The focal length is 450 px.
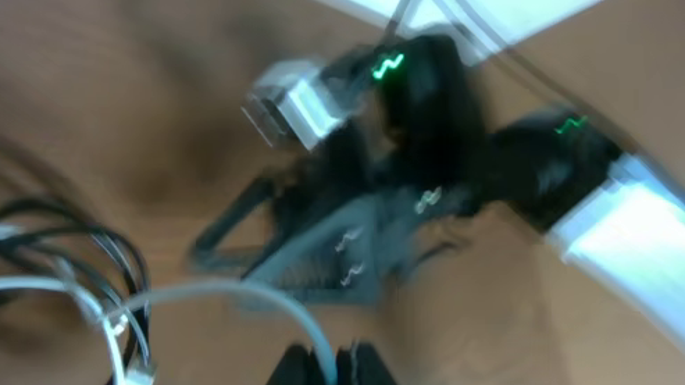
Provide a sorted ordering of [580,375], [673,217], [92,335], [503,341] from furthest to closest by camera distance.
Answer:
[580,375], [503,341], [92,335], [673,217]

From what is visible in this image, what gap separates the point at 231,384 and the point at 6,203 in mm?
203

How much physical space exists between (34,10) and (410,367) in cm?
49.6

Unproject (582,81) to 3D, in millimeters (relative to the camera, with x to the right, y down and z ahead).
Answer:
(466, -215, 887)

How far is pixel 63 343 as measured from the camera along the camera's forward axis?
0.272 meters

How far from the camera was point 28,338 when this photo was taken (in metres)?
0.260

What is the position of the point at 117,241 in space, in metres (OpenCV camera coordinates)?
(-0.160, 0.034, 0.314)

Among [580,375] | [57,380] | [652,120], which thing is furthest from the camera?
[580,375]

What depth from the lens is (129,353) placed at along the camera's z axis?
0.289 metres

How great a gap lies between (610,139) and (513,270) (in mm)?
626

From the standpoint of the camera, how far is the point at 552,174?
252 mm

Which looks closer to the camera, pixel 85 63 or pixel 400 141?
pixel 400 141

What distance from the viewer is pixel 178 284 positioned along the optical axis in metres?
0.341

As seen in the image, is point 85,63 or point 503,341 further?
point 503,341

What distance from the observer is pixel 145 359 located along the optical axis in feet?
0.975

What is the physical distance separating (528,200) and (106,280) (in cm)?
27.7

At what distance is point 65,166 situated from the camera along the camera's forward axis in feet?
0.992

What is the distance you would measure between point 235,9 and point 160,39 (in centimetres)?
10.9

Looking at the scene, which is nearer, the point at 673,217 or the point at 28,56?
the point at 673,217

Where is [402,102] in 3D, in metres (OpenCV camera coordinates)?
(0.038, -0.058, 0.294)

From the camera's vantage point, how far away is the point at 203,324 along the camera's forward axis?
346mm

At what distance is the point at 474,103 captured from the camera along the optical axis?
28.5 centimetres

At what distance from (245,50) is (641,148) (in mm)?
743
